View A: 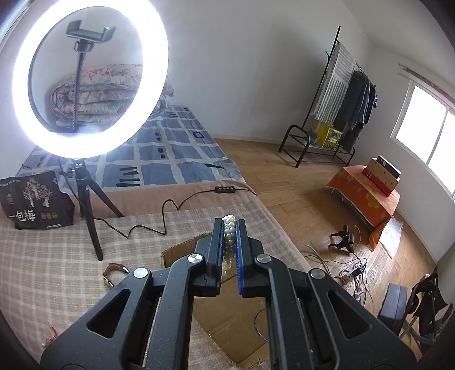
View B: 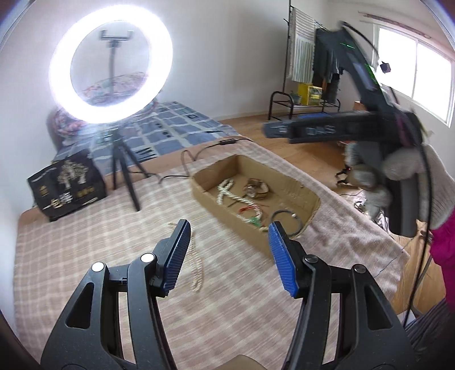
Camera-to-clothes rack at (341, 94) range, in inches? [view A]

The clothes rack at (341, 94) sits about 61.2 inches away.

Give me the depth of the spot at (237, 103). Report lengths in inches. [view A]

Depth: 63.7 inches.

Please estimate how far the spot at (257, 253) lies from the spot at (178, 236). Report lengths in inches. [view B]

I'd say 9.7 inches.

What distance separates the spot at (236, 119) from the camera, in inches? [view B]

About 77.7 inches.

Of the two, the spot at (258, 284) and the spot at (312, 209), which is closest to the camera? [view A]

Pretty sure it's the spot at (258, 284).

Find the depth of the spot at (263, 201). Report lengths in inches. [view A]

Depth: 45.3 inches.

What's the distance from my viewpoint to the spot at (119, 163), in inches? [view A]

22.1 inches from the camera.

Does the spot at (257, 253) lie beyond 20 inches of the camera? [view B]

No

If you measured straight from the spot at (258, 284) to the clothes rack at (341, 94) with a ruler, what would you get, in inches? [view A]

My estimate is 88.3 inches.

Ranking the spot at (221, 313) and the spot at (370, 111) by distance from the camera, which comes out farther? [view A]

The spot at (370, 111).

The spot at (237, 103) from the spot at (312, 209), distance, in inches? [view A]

Estimated: 47.1 inches.

